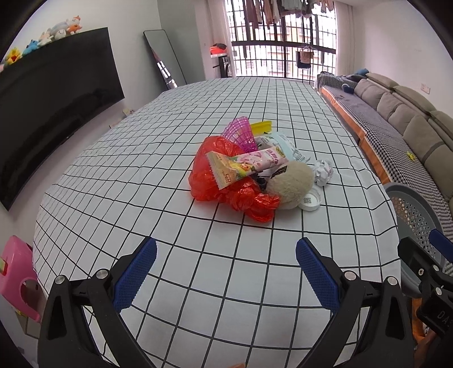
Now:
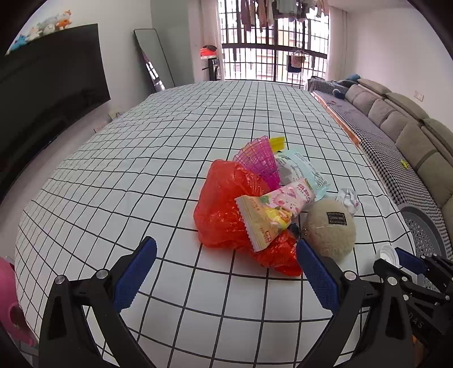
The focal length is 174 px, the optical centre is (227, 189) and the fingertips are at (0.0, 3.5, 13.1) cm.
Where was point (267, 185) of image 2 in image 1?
[242, 151]
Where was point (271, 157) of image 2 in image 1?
[248, 132]
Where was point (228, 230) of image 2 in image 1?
[209, 180]
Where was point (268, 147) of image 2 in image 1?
[246, 126]
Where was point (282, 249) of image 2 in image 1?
[247, 192]
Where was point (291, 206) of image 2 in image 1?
[254, 162]
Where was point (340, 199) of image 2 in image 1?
[315, 168]
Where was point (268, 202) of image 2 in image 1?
[236, 160]
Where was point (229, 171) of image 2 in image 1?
[212, 141]
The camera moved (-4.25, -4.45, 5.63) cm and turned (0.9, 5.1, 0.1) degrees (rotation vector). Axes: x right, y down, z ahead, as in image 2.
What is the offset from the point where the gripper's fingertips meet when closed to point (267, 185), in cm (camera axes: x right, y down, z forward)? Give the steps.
Match in image 1: (242, 151)
Lens distortion: small
Corrected for the turn = (242, 151) rotated by (-0.9, -5.1, -0.1) degrees = (226, 154)
Shift in x = 226 - 267 = -41 px
Pixels from centre = 226 - 227 = -1 px
Depth = (focal length * move right - pixels from centre * move ahead) / shift = (174 * (-4.25) - (-1) * 5.63) / (-41) = (-739.5 - (-5.63)) / (-41) = -733.87 / (-41) = 17.9 cm
Right of the camera = (x - centre x) * depth / focal length = (267 - 227) * 17.9 / 174 = 4.1 cm
Down from the camera = (y - centre y) * depth / focal length = (185 - 189) * 17.9 / 174 = -0.4 cm
From the fingertips = (right, down, depth) - fingertips = (4.1, -0.4, 17.9) - (0.0, 3.5, 13.1) = (4.1, -3.9, 4.8) cm
Between the fingers? no
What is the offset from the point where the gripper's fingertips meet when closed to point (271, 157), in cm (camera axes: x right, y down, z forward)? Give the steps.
Match in image 1: (248, 132)
Lens distortion: small
Corrected for the turn = (248, 132) rotated by (-0.9, -5.1, -0.1) degrees = (232, 135)
Shift in x = 232 - 271 = -39 px
Pixels from centre = 232 - 227 = 5 px
Depth = (focal length * move right - pixels from centre * move ahead) / shift = (174 * (-4.25) - 5 * 5.63) / (-39) = (-739.5 - 28.15) / (-39) = -767.65 / (-39) = 19.7 cm
Right of the camera: about 5.2 cm
Down from the camera: about -3.7 cm
From the fingertips = (right, down, depth) - fingertips = (5.2, -3.7, 19.7) - (0.0, 3.5, 13.1) = (5.2, -7.2, 6.6) cm
Between the fingers? no
